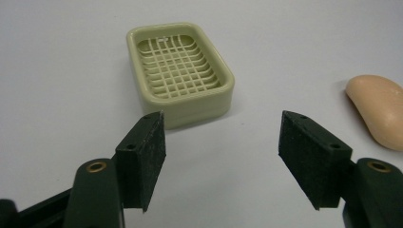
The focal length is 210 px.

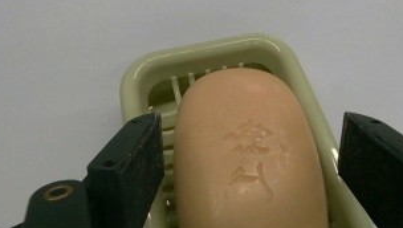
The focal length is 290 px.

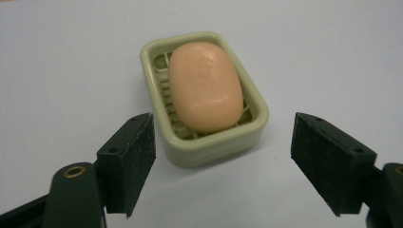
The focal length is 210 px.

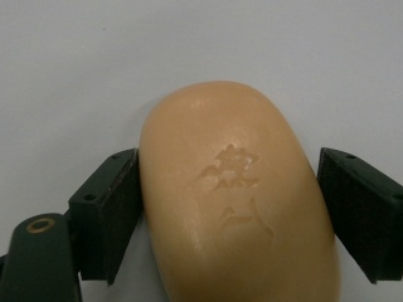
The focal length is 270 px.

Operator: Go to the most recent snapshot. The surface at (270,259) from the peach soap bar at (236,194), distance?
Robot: 1.8 cm
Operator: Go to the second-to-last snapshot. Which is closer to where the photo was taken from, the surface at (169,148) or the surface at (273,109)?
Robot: The surface at (169,148)
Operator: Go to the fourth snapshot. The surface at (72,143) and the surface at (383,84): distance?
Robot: 14.2 cm
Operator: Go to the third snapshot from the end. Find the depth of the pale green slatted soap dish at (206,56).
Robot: 14.1 cm
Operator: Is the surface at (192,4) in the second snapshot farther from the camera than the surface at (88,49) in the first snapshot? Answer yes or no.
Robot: No
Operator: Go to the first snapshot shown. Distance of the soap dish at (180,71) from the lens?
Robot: 21.3 cm
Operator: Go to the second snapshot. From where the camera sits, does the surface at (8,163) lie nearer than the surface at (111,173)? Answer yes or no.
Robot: No
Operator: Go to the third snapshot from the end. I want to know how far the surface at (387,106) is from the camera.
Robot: 15.6 cm
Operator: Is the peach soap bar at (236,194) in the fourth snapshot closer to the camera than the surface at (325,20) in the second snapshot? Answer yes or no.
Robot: Yes
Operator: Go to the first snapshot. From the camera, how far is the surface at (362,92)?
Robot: 20.7 cm
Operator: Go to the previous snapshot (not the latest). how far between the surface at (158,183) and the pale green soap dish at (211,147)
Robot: 5.1 cm
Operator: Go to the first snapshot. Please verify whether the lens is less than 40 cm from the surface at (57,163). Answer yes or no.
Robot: Yes
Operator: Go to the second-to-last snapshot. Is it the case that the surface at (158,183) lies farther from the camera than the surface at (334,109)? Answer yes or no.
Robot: No
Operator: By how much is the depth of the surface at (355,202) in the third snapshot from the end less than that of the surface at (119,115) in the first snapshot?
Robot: 8.5 cm
